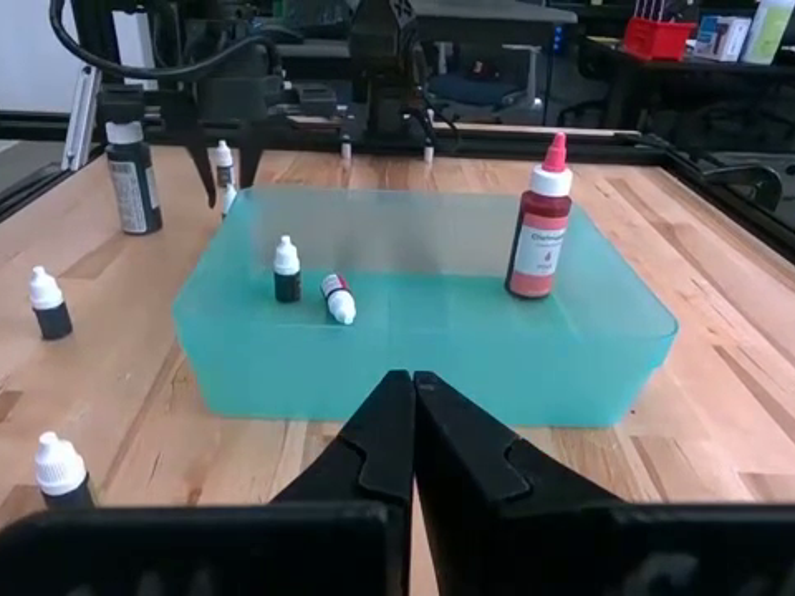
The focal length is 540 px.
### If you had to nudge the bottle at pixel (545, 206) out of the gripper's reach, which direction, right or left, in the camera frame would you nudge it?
right

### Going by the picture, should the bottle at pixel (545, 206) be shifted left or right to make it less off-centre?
left

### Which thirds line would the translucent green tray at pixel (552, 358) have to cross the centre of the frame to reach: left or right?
left

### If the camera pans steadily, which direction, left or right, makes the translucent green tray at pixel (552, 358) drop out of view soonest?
left

